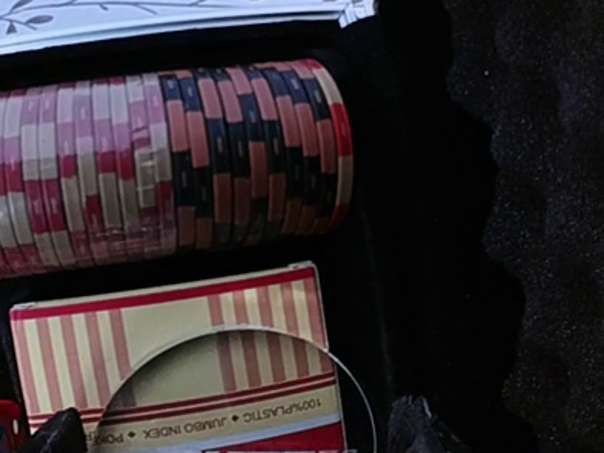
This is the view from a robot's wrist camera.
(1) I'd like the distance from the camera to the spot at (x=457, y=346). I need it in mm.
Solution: It's roughly 104 mm from the lens.
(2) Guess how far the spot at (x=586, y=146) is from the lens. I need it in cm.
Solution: Around 7.0 cm.
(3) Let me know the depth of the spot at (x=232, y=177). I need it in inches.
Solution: Its depth is about 3.7 in.
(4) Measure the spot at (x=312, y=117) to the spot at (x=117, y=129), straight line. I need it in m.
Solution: approx 0.036 m
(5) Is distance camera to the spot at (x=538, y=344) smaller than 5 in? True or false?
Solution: True.
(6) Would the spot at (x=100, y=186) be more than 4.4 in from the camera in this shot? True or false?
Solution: False.
